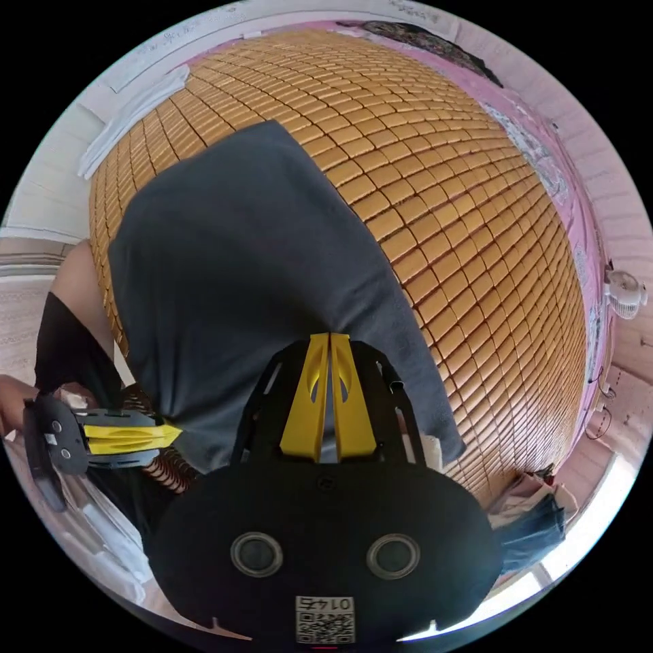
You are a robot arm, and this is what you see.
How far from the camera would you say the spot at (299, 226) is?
5.8 inches

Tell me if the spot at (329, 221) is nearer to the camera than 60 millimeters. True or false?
false

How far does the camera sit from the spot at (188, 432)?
6.7 inches

